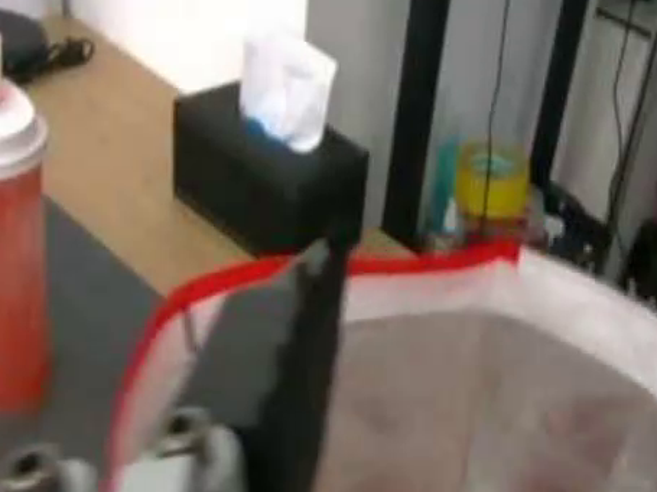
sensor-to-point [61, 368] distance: 0.67 meters.
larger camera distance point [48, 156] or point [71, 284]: Point [48, 156].
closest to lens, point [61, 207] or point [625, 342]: Point [625, 342].
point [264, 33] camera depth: 0.84 meters.
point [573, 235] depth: 1.34 meters.
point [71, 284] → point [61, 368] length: 0.10 meters.
